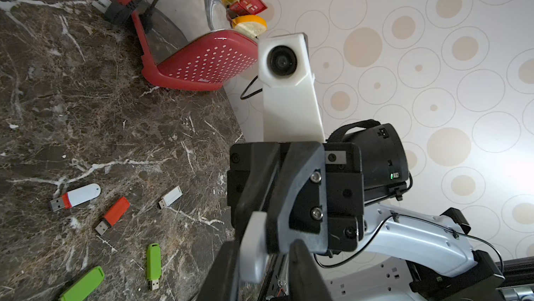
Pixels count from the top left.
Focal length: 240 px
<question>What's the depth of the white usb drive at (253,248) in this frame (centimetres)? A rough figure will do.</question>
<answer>roughly 9 centimetres</answer>
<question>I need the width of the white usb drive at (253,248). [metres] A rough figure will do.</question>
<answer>roughly 0.01 metres</answer>
